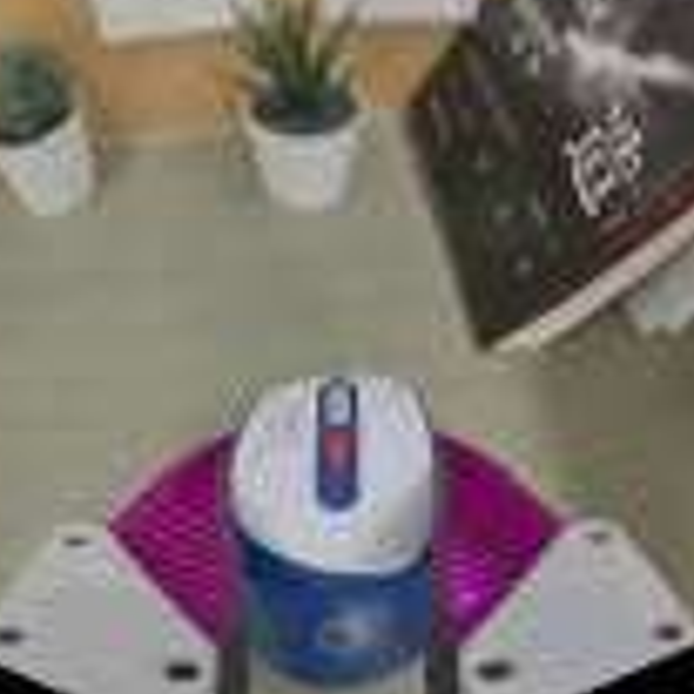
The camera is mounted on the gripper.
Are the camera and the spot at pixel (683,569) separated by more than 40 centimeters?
no
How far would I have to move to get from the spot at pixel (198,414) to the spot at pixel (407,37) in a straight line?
approximately 23.3 centimeters
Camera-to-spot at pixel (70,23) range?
approximately 25.2 centimeters
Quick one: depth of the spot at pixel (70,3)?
approximately 24.1 centimeters
